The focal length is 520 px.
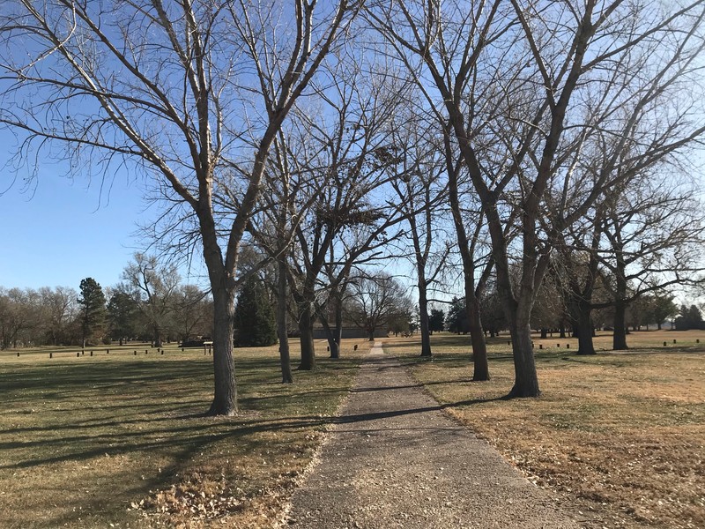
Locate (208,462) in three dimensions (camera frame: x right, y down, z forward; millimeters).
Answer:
(-1823, 2504, 6547)

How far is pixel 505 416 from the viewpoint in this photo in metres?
9.56

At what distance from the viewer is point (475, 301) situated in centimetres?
1698

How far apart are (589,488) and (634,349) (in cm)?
3423

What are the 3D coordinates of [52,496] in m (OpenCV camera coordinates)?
(-3.00, 2.32, 5.17)

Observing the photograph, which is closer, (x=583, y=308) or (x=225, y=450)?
(x=225, y=450)

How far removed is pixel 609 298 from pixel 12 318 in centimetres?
7002

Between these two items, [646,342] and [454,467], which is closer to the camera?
[454,467]

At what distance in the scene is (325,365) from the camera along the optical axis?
24.4m

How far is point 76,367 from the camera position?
88.8 feet

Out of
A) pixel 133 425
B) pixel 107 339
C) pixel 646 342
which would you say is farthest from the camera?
pixel 107 339

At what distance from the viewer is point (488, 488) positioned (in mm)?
5332

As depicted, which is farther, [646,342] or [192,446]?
[646,342]

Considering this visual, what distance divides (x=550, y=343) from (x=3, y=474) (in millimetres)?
51632

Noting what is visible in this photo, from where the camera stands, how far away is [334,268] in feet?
62.7

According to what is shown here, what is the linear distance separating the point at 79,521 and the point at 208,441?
3427 mm

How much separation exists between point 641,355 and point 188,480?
28904 mm

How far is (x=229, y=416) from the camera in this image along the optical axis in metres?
10.0

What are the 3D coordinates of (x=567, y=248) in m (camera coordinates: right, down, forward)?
(4.18, -0.32, 10.04)

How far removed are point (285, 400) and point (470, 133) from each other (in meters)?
7.73

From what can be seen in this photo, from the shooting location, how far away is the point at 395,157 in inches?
520

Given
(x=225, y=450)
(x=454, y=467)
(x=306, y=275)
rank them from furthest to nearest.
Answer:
(x=306, y=275) > (x=225, y=450) > (x=454, y=467)

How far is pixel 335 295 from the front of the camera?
2080 centimetres
